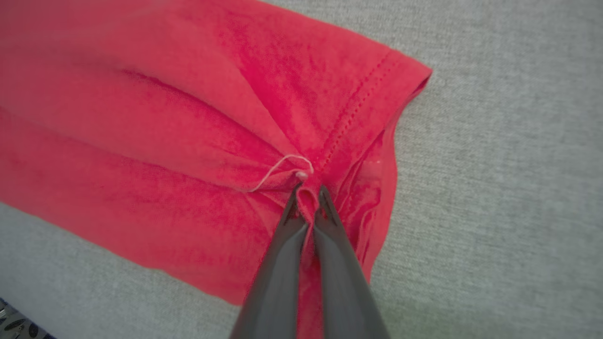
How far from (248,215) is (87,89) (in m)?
0.123

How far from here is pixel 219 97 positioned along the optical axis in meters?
0.107

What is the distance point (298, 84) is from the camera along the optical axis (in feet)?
0.346

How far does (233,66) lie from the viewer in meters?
0.112

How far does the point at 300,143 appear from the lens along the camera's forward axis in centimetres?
10.3

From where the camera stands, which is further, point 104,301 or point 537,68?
point 104,301

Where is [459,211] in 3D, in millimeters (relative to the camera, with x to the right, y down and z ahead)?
(65, 17, 93)

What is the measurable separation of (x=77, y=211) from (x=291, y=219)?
0.132 metres

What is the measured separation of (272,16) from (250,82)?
3.3 cm

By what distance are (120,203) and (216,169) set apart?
62 millimetres

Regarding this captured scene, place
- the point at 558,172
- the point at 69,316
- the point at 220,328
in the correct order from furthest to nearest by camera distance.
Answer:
the point at 69,316 → the point at 220,328 → the point at 558,172

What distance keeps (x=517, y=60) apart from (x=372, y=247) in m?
0.103

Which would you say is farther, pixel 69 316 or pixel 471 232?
pixel 69 316

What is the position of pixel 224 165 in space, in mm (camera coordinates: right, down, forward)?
(-36, -2, 110)

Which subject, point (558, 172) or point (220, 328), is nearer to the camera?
point (558, 172)

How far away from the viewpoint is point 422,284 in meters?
0.093

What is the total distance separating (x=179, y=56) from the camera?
113 millimetres

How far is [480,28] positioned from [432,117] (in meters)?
0.049

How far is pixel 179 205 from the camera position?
4.63 inches

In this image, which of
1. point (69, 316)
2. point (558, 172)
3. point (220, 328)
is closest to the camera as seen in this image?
point (558, 172)

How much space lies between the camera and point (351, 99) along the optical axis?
0.320 ft

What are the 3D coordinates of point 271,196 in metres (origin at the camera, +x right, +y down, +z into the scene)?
(-0.013, 0.013, 0.106)

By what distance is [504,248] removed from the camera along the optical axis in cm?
8.8
